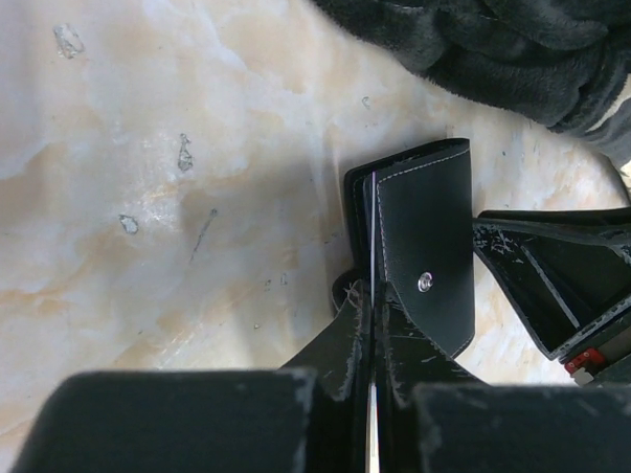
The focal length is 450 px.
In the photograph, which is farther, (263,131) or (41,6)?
(263,131)

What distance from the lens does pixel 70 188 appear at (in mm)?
122

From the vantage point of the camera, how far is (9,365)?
0.395 feet

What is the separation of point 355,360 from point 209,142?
0.288ft

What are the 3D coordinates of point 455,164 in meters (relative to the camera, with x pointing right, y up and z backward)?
(0.063, 0.032, -0.195)

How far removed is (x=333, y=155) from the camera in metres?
0.176

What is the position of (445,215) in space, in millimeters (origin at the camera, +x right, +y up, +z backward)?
(58, 10, -196)

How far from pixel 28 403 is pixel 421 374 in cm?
10.4

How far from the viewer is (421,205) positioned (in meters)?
0.183

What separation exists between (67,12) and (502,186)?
0.233m

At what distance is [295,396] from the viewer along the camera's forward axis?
0.110 feet

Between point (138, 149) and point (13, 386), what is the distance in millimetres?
67

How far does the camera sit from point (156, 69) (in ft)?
0.426

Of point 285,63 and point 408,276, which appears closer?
point 285,63

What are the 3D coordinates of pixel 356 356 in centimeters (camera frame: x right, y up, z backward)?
(0.8, -2.3, -8.7)

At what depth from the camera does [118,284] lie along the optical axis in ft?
0.438

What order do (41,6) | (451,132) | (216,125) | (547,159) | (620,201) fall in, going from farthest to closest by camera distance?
(620,201) → (547,159) → (451,132) → (216,125) → (41,6)

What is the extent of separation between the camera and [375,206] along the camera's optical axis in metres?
0.166

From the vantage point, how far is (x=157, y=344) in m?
0.144

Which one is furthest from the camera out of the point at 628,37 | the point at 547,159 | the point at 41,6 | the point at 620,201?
the point at 620,201

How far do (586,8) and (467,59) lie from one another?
1.85 inches

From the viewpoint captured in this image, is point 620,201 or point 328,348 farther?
point 620,201

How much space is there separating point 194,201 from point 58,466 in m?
0.115
